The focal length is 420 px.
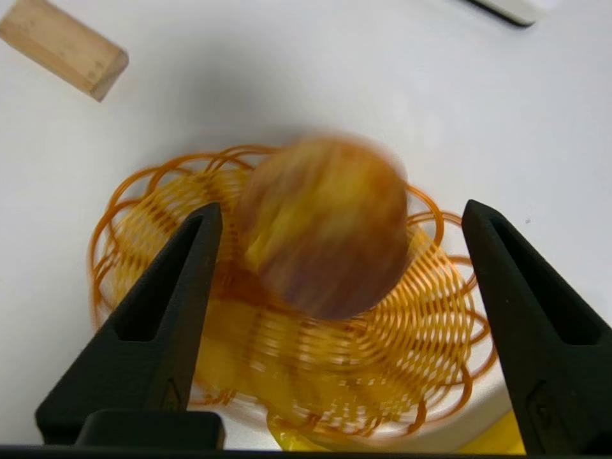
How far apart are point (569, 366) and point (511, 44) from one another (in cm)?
26.0

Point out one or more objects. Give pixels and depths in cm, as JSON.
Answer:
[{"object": "yellow basket", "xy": [149, 185], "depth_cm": 23.6}, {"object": "wooden block", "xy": [63, 48], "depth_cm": 22.7}]

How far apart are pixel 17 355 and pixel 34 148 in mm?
116

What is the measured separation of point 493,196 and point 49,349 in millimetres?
272

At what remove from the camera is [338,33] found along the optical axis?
25.8cm

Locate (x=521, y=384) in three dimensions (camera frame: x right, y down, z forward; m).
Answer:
(0.043, 0.031, 0.083)

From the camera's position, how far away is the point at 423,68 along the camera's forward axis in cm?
26.0

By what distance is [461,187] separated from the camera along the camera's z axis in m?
0.26

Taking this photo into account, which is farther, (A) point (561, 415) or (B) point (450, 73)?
(B) point (450, 73)

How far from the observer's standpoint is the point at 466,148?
0.26 m

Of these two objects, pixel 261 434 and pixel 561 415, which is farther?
pixel 261 434

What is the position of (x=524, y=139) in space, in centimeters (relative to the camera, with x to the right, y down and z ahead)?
(13.9, -5.7, 26.2)

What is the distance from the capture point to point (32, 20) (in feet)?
0.74

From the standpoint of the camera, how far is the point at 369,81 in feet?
0.84

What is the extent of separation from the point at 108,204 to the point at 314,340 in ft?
0.46

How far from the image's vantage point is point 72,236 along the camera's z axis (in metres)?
0.23

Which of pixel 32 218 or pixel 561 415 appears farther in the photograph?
pixel 32 218

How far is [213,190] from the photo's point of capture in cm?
21.3
